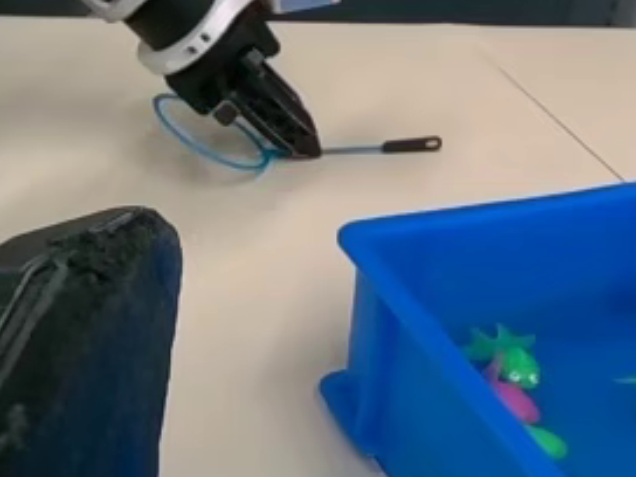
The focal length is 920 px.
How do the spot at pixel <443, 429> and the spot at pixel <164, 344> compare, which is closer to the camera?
spot at pixel <164, 344>

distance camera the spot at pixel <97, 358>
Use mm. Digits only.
75

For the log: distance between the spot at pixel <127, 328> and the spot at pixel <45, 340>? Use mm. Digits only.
14

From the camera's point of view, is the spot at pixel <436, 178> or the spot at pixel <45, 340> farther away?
spot at pixel <436, 178>

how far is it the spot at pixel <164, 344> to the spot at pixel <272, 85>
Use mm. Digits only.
415

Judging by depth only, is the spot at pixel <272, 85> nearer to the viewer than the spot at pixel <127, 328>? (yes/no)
No

